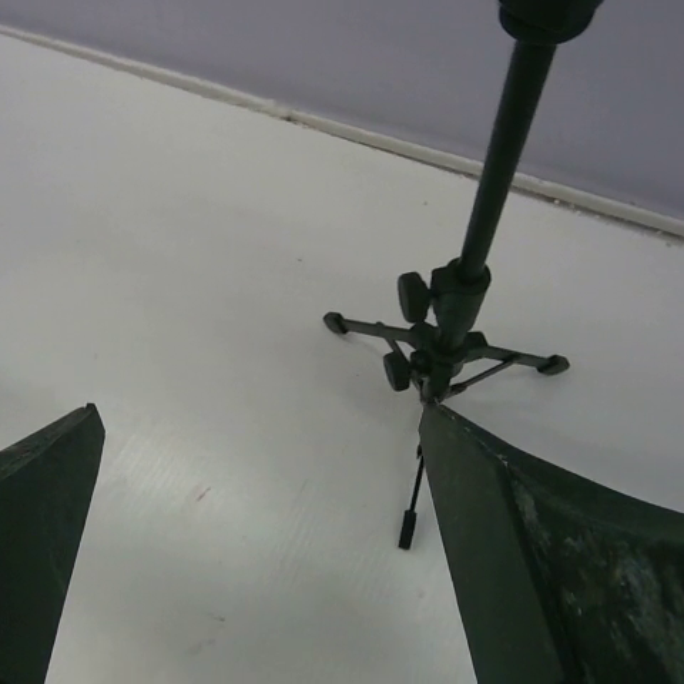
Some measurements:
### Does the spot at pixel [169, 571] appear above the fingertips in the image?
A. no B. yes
A

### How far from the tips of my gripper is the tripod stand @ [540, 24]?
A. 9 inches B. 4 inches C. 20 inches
B

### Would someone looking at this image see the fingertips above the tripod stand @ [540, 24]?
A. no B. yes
A

